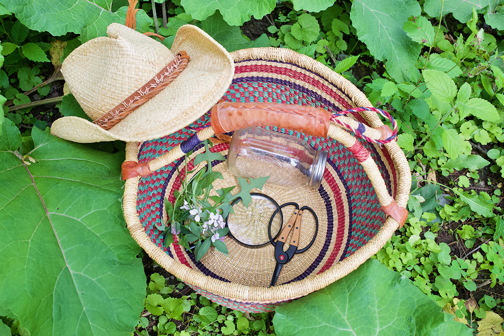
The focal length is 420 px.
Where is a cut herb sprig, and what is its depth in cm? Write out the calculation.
Location: (201, 210)
Edge pixels: (184, 247), (224, 157)
Span in the image = sqrt((224 - 184)**2 + (247 - 157)**2) = 98 px
True span ~ 16.2 cm
Depth = focal length * true span / span in the image = 420 * 16.2 / 98 = 69.4 cm
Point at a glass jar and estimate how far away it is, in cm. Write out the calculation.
Location: (275, 158)
Edge pixels: (229, 147), (323, 170)
Span in the image = sqrt((323 - 229)**2 + (170 - 147)**2) = 97 px
True span ~ 17.7 cm
Depth = focal length * true span / span in the image = 420 * 17.7 / 97 = 76.6 cm
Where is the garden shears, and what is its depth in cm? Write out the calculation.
Location: (294, 239)
Edge pixels: (270, 285), (305, 206)
Span in the image = sqrt((305 - 270)**2 + (285 - 206)**2) = 86 px
True span ~ 15.7 cm
Depth = focal length * true span / span in the image = 420 * 15.7 / 86 = 76.7 cm
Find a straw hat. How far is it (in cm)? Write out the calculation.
Location: (135, 73)
Edge pixels: (52, 124), (232, 62)
Span in the image = sqrt((232 - 52)**2 + (124 - 62)**2) = 190 px
True span ~ 25.7 cm
Depth = focal length * true span / span in the image = 420 * 25.7 / 190 = 56.8 cm
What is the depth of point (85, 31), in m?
0.70
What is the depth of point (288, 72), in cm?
71.6
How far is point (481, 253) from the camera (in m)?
0.81
